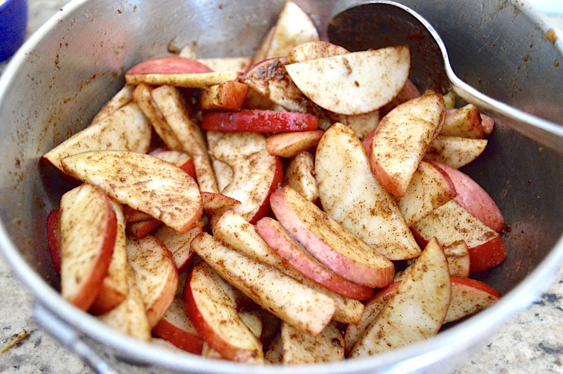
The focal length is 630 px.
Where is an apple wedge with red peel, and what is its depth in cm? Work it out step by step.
Pixel: (267, 256)
Edge pixels: (217, 220), (359, 317)
Size in pixels = √((359 − 217)² + (317 − 220)²) = 172 px
Real size ≈ 6.8 cm
Distance from the camera = focal length × real size / size in pixels = 630 × 6.8 / 172 = 24.9 cm
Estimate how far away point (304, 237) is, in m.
0.25
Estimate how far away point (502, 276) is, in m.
0.27
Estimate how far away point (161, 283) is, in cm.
23.6
